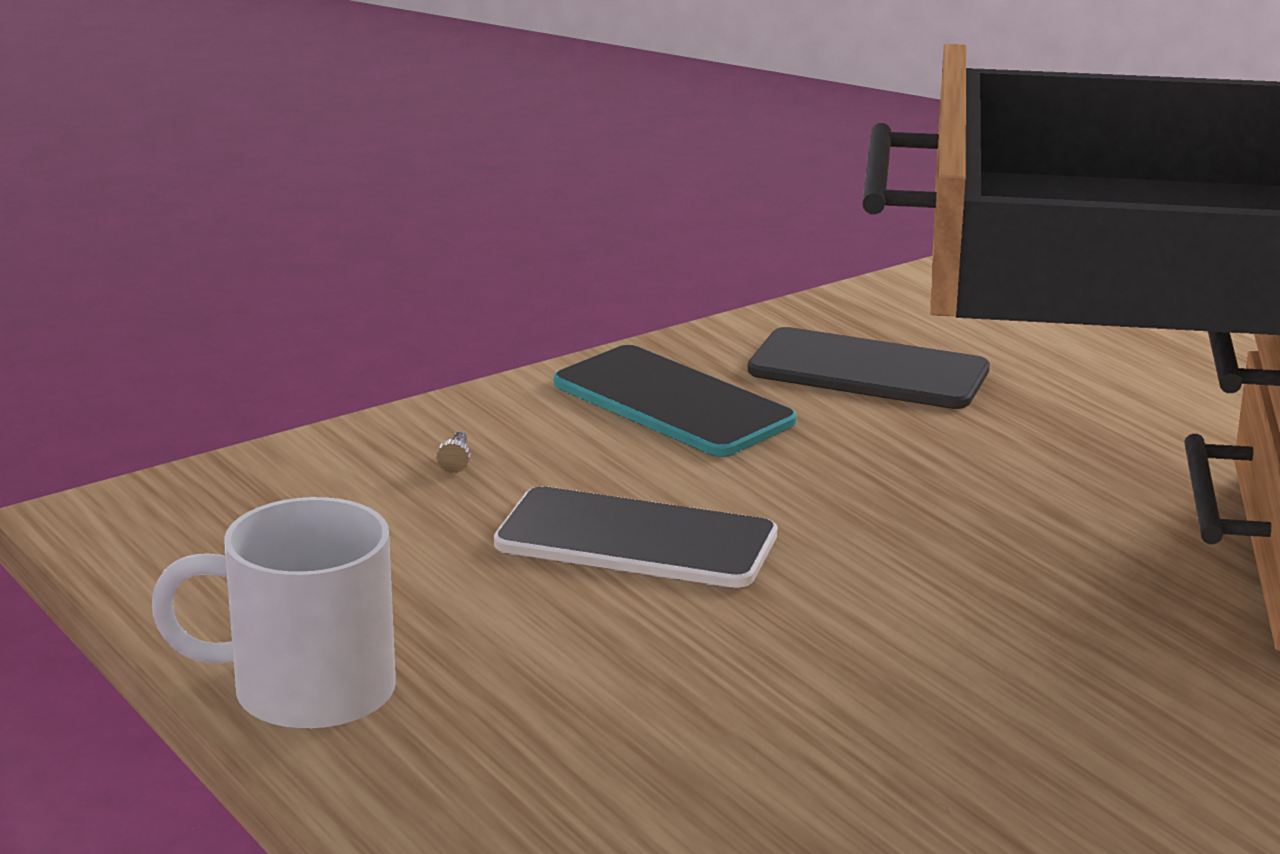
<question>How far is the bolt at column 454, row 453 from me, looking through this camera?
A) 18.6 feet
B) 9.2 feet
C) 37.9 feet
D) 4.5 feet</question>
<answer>D)</answer>
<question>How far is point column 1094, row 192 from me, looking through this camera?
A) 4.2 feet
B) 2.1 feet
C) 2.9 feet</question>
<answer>A)</answer>
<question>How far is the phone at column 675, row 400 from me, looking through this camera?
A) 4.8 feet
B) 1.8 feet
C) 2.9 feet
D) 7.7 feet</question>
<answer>A)</answer>
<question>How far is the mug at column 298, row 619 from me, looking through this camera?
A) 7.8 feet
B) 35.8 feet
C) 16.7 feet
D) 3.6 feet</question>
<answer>D)</answer>
